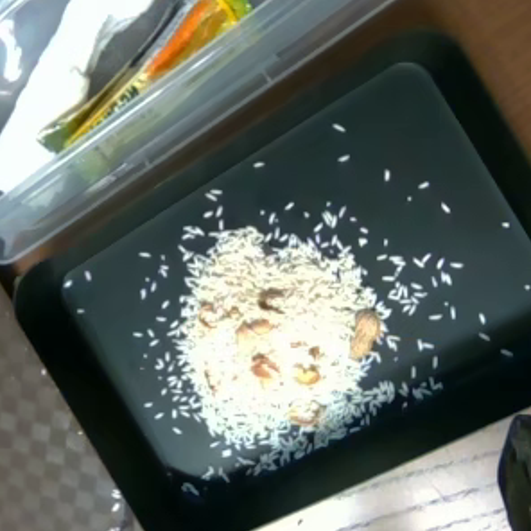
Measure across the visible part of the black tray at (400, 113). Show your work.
Physical size ≈ 19.8 cm
Opposite edges: (219, 150), (406, 460)
Apparent size = √((406 − 219)² + (460 − 150)²) = 362 px
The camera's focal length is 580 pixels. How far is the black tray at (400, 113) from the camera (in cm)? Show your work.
Depth = focal length × physical size / apparent size = 580 × 19.8 / 362 = 31.7 cm
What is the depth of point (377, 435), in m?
0.326
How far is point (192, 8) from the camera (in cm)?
30.2
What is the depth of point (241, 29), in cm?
22.6
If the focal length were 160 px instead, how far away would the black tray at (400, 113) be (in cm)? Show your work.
Depth = focal length × physical size / apparent size = 160 × 19.8 / 362 = 8.8 cm
